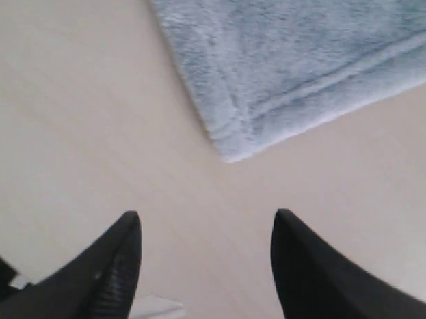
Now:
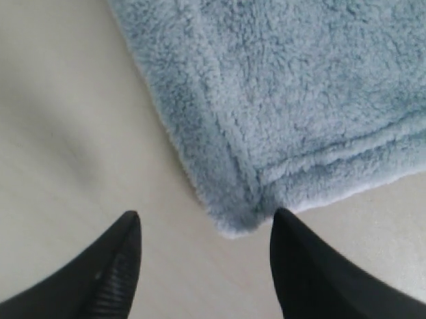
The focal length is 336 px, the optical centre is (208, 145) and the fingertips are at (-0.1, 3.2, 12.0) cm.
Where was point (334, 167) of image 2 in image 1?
[306, 99]
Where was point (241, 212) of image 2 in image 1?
[238, 140]
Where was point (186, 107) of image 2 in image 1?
[197, 58]
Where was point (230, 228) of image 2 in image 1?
[230, 154]
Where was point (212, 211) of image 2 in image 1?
[216, 141]
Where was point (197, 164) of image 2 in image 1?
[205, 100]
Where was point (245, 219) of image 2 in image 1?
[241, 146]
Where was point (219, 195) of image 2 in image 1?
[221, 126]
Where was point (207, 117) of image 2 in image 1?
[213, 65]
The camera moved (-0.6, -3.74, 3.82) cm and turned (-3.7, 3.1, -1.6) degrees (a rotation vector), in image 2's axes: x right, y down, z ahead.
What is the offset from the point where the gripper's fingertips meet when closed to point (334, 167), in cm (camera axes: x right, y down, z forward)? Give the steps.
In image 1: (306, 99)
Lens distortion: small
With the camera's turn undone = (306, 99) rotated by (3.7, -3.1, 1.6) degrees = (289, 80)
Disparity in y = 80 - 167 = -87 px
Pixels from centre = 80 - 145 = -65 px
Depth = (focal length * move down - pixels from centre * move ahead) / disparity = (336 * (-3.74) - (-65) * 3.82) / (-87) = (-1256.64 - (-248.3)) / (-87) = -1008.34 / (-87) = 11.6 cm
Right of the camera = (x - centre x) * depth / focal length = (334 - 208) * 11.6 / 336 = 4.3 cm
Down from the camera = (y - centre y) * depth / focal length = (167 - 145) * 11.6 / 336 = 0.8 cm
Offset = (right, down, depth) - fingertips = (4.3, 0.8, 11.6) - (-0.1, 3.2, 12.0) = (4.4, -2.4, -0.4) cm
Is that point where the fingertips would close? no
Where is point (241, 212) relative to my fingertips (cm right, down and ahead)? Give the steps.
In image 1: (238, 140)
Lens distortion: small
With the camera's turn undone = (238, 140) rotated by (3.7, -3.1, 1.6) degrees = (220, 119)
Disparity in y = 119 - 212 = -93 px
Pixels from centre = 119 - 145 = -26 px
Depth = (focal length * move down - pixels from centre * move ahead) / disparity = (336 * (-3.74) - (-26) * 3.82) / (-93) = (-1256.64 - (-99.32)) / (-93) = -1157.32 / (-93) = 12.4 cm
Right of the camera = (x - centre x) * depth / focal length = (241 - 208) * 12.4 / 336 = 1.2 cm
Down from the camera = (y - centre y) * depth / focal length = (212 - 145) * 12.4 / 336 = 2.5 cm
Offset = (right, down, depth) - fingertips = (1.2, 2.5, 12.4) - (-0.1, 3.2, 12.0) = (1.3, -0.7, 0.4) cm
Is that point where the fingertips would close? maybe
